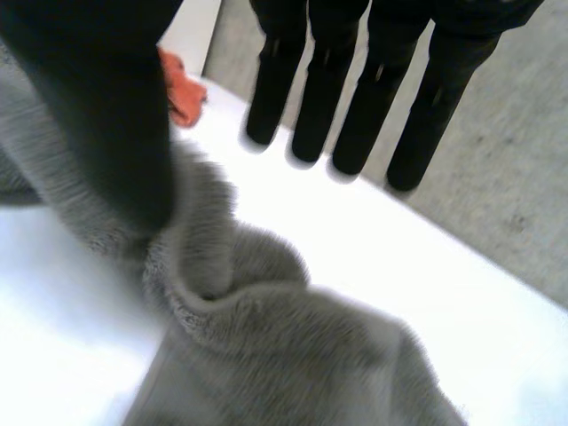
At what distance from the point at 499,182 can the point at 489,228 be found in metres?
0.07

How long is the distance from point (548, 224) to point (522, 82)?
8.01 inches

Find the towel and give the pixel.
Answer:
(265, 354)

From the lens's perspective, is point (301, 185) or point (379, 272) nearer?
point (379, 272)

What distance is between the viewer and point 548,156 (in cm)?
48.2

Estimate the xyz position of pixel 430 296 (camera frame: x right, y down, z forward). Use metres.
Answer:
(0.159, 0.092, 0.369)

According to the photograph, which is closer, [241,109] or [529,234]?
[529,234]

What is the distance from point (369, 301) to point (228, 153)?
0.29m

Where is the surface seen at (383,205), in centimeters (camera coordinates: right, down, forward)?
(16.9, -0.8, 57.3)

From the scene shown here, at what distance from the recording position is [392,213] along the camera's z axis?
1.825 ft

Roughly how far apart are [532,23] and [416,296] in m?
0.42

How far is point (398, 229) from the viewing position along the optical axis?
50.6cm

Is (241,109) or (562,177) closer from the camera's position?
(562,177)

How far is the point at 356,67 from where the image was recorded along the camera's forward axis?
64.3cm

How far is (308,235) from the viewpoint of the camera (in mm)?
386

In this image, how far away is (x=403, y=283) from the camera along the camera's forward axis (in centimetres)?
37.1

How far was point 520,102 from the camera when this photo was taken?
1.621 ft

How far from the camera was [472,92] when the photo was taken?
0.53 meters
